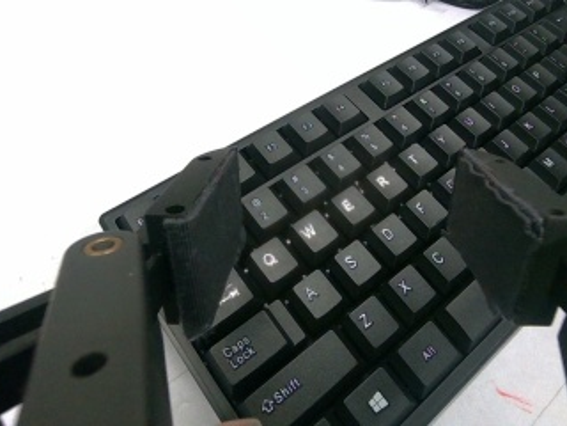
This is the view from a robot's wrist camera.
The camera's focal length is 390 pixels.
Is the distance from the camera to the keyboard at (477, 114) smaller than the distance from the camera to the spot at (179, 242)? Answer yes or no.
No.
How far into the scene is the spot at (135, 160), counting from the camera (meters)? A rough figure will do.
0.18 m.
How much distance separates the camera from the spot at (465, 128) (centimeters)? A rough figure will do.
17 cm.
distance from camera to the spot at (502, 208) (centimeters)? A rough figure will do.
8 cm.
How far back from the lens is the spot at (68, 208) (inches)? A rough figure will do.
7 in.
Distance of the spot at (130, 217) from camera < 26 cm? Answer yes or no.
Yes.
